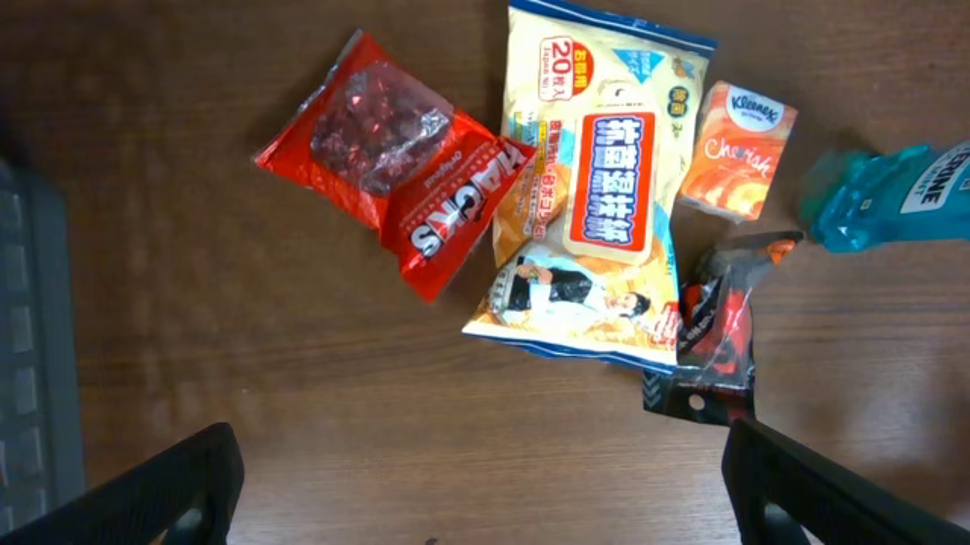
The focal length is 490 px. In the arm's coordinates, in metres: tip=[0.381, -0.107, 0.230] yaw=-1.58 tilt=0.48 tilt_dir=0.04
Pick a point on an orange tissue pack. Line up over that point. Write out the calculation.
Orange tissue pack: pixel (749, 121)
Where the gripper would land: (491, 339)
Error right in the image ≈ 0.157 m
Error up in the image ≈ 0.134 m
Image right, in the arm's axes = (cos(yaw), sin(yaw)) = (cos(-1.58), sin(-1.58)) = (-0.009, -1.000)
Image up, in the arm's axes = (-sin(yaw), cos(yaw)) = (1.000, -0.009)
Move = error right × image right + error up × image up = 0.157 × (-0.009, -1.000) + 0.134 × (1.000, -0.009) = (0.133, -0.158) m
New position = tip + move = (0.381, -0.107) + (0.133, -0.158) = (0.514, -0.265) m
Distance to move = √(0.133² + (-0.158)²) = 0.207 m
Lined up before the move (within 0.02 m)? 0.207 ≥ 0.02, so no
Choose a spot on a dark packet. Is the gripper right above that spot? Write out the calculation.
Dark packet: pixel (705, 394)
Where the gripper would land: (491, 339)
Error right in the image ≈ 0.138 m
Error up in the image ≈ -0.037 m
Image right, in the arm's axes = (cos(yaw), sin(yaw)) = (cos(-1.58), sin(-1.58)) = (-0.009, -1.000)
Image up, in the arm's axes = (-sin(yaw), cos(yaw)) = (1.000, -0.009)
Move = error right × image right + error up × image up = 0.138 × (-0.009, -1.000) + (-0.037) × (1.000, -0.009) = (-0.038, -0.138) m
New position = tip + move = (0.381, -0.107) + (-0.038, -0.138) = (0.343, -0.245) m
Distance to move = √((-0.038)² + (-0.138)²) = 0.143 m
Lined up (within 0.02 m)? 0.143 ≥ 0.02, so no
